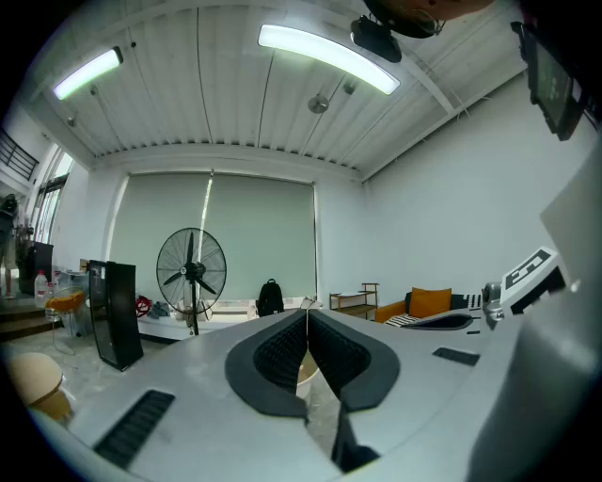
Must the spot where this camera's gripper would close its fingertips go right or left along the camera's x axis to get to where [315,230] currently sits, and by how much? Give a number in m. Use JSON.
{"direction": "right", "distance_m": 0.180}

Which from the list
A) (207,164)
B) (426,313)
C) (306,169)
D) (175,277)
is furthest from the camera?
(306,169)

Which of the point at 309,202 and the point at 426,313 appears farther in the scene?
the point at 309,202

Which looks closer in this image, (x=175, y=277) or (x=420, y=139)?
(x=175, y=277)

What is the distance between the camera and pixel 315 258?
215.4cm

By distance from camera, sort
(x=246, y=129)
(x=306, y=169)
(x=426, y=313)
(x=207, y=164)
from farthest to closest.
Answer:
1. (x=306, y=169)
2. (x=207, y=164)
3. (x=246, y=129)
4. (x=426, y=313)

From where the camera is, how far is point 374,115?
1.289 meters

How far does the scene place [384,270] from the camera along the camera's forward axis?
2.070m

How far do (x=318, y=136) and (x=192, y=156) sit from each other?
1826mm

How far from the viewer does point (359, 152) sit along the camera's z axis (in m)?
1.974

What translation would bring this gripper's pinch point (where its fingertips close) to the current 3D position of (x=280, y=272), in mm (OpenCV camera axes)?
(-326, 391, 1824)

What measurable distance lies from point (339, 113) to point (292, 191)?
129.8 centimetres

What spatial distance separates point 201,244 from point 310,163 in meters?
1.914

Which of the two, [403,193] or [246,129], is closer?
[246,129]

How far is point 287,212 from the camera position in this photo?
2126mm

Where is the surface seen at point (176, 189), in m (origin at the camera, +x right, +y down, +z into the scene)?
(-1.851, -0.743, 1.593)

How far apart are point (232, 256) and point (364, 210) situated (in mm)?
2286

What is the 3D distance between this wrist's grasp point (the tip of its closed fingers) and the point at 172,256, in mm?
1418

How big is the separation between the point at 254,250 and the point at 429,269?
2.287 m

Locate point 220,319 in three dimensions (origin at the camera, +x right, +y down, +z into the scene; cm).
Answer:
(-101.5, 96.6, 146.2)

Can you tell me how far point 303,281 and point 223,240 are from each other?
124.7 cm

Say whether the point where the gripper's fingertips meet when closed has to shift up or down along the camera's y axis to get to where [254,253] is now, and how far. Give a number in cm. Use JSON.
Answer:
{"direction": "down", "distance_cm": 12.3}

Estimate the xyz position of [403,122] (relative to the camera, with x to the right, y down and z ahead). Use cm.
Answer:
(130.0, -154.5, 130.6)

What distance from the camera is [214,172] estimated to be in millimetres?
1820

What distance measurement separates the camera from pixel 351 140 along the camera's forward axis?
1.759 meters

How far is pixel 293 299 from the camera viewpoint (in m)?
2.119

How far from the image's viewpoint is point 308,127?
5.116 ft
